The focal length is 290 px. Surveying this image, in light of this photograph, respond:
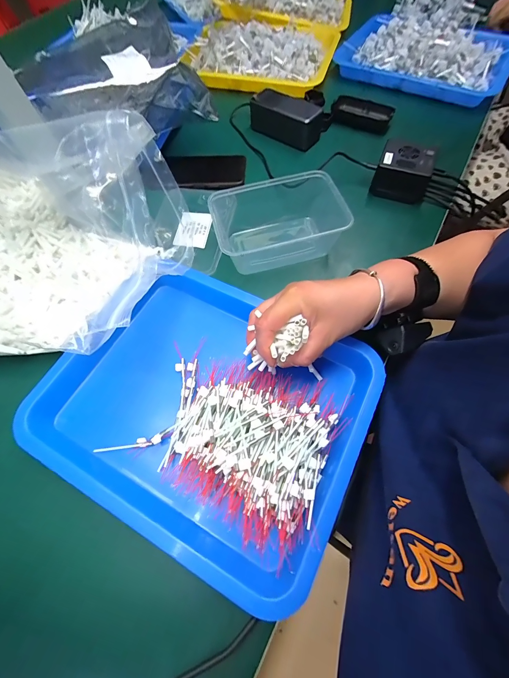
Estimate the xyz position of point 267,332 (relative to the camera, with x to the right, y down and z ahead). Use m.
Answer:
(0.012, -0.006, 0.268)

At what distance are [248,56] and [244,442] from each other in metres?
0.78

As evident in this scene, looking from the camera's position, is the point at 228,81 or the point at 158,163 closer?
the point at 158,163

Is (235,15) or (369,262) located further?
(235,15)

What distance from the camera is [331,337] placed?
0.886ft

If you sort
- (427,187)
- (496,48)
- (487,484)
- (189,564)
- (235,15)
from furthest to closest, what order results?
(235,15) → (496,48) → (427,187) → (189,564) → (487,484)

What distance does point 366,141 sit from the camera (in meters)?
0.55

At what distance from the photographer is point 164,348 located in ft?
1.23

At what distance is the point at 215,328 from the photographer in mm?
373

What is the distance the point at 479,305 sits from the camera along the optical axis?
0.870 ft

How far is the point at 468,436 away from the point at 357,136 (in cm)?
56.8

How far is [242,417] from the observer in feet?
0.91

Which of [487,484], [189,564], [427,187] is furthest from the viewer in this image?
[427,187]

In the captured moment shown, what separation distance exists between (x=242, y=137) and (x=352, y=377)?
0.50m

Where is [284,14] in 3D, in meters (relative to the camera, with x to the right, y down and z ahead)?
(0.072, -0.775, 0.679)

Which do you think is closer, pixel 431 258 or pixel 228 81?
pixel 431 258

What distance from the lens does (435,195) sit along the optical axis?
44.8 centimetres

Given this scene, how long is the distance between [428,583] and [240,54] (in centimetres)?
87.4

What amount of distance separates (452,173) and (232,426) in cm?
50.2

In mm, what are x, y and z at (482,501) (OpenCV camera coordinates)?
(132, 94, 164)

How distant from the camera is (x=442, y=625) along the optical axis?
0.444 feet

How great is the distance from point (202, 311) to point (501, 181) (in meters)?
0.91

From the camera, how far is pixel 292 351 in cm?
26.7
